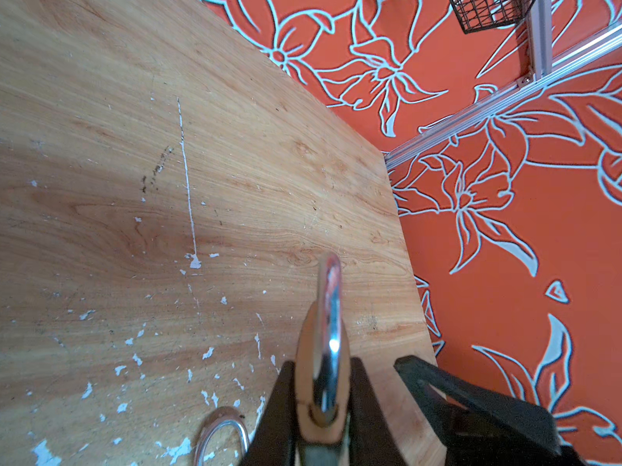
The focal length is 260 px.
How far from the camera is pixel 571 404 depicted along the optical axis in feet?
1.603

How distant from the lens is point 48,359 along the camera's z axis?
6.58 inches

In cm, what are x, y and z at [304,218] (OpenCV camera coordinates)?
(-0.8, -2.2, 39.6)

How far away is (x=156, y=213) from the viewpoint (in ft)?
0.782

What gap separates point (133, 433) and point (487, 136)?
2.710 feet

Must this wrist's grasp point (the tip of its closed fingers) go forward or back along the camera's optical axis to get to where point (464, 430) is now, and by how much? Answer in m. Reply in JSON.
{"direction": "forward", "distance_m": 0.065}

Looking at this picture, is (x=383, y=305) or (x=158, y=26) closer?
(x=158, y=26)

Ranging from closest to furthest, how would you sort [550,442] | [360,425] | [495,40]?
1. [360,425]
2. [550,442]
3. [495,40]

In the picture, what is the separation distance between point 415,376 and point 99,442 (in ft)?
0.653

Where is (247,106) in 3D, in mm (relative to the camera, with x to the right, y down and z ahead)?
(-91, -172, 375)

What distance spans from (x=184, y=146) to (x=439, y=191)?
66.0cm

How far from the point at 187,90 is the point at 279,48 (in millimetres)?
251

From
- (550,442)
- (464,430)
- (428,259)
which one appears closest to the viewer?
(550,442)

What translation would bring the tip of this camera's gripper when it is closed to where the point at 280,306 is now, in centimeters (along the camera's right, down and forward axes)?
(-3.7, 3.3, 21.4)

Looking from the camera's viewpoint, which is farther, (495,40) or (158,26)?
(495,40)

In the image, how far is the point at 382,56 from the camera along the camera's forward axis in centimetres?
51.4

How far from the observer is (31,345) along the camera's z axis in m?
0.164

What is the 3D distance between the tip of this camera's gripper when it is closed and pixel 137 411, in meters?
0.169

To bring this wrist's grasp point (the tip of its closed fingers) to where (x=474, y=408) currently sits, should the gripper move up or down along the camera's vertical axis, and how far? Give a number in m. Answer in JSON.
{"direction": "down", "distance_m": 0.040}

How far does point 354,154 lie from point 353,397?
0.580 metres

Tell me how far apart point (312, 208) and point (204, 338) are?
240 millimetres

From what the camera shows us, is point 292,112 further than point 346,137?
No

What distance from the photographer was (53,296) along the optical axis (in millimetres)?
176

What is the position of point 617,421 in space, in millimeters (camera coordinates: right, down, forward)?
(533, 307, 447)

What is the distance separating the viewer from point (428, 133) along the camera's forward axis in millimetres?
735

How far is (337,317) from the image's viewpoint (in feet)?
0.200

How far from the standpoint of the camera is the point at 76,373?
174 mm
